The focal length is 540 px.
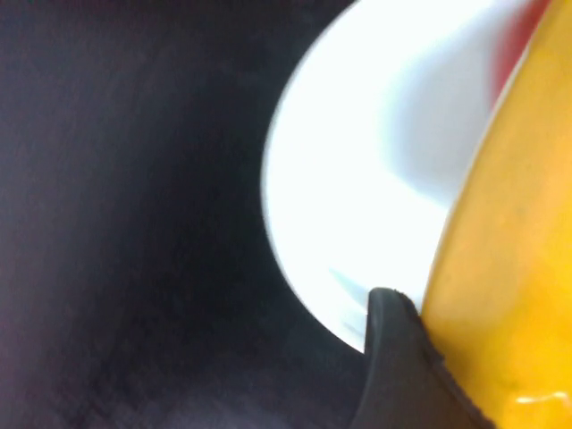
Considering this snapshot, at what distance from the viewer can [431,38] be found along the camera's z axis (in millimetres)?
236

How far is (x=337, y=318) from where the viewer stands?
263mm

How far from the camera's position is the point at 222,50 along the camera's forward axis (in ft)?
0.84

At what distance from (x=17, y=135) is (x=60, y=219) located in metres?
0.05

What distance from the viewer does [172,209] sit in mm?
275

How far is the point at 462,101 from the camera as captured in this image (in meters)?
0.24

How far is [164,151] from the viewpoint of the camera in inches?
10.61

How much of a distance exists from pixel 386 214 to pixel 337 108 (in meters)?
0.06

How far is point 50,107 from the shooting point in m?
0.28

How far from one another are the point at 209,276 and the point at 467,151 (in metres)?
0.14

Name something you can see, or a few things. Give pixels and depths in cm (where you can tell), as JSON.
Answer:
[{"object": "banana", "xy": [509, 269]}, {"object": "plate", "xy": [357, 179], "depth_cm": 25.7}]

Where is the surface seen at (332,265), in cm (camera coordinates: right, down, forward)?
(2.4, 1.9, 26.6)

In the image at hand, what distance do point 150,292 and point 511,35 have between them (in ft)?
0.69

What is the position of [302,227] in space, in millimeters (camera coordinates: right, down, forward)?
(10, 0, 262)

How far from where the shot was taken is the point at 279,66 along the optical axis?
9.93 inches
